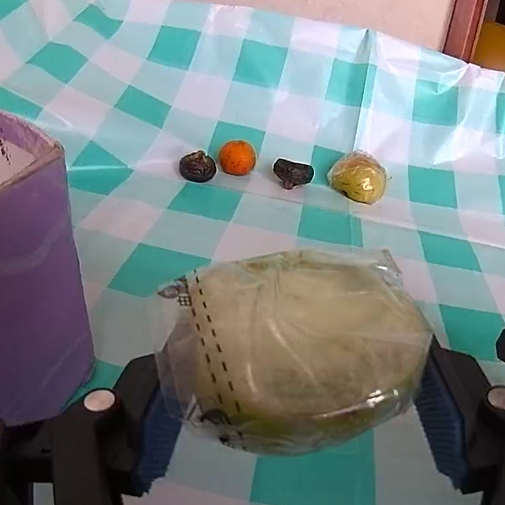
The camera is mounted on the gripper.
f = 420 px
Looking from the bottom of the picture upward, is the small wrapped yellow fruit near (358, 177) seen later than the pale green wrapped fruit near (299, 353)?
Yes.
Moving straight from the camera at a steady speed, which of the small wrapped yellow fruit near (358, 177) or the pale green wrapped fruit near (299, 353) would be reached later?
The small wrapped yellow fruit.
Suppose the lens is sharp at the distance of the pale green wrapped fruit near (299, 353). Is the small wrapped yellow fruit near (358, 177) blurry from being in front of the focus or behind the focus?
Behind the focus.
